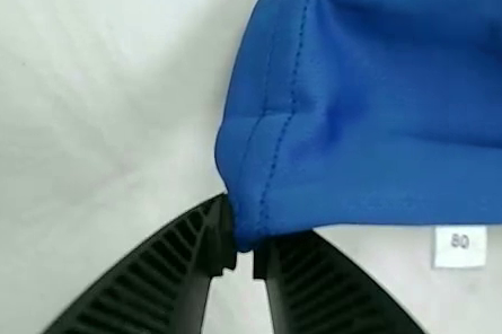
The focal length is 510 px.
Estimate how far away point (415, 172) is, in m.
0.152
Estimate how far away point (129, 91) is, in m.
0.167
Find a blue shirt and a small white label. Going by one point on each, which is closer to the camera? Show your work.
Blue shirt: at (439, 61), depth: about 15.1 cm
Small white label: at (458, 247), depth: about 17.6 cm
Depths: 15.1 < 17.6
Closer to the camera: blue shirt
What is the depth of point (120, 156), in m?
0.174
